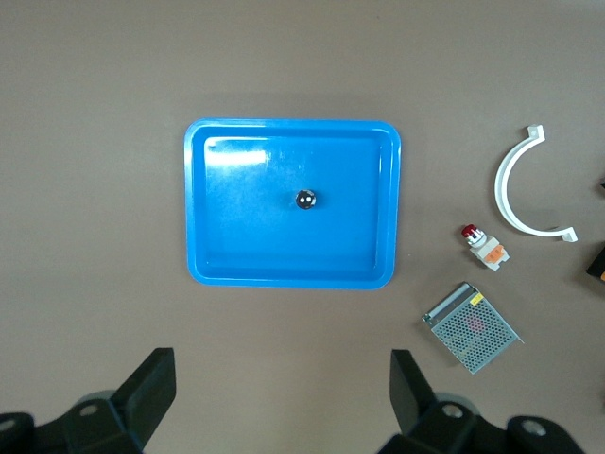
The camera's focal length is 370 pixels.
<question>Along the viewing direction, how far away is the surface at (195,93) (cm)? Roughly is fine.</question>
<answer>58 cm.</answer>
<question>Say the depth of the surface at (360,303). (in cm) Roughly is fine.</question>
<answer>63 cm.</answer>
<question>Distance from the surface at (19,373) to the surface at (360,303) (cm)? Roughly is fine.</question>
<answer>62 cm.</answer>
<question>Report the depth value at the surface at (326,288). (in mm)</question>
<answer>596 mm.</answer>
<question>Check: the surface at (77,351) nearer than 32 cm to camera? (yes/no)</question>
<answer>No.</answer>
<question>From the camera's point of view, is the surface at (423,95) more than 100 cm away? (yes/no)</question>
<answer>No.</answer>
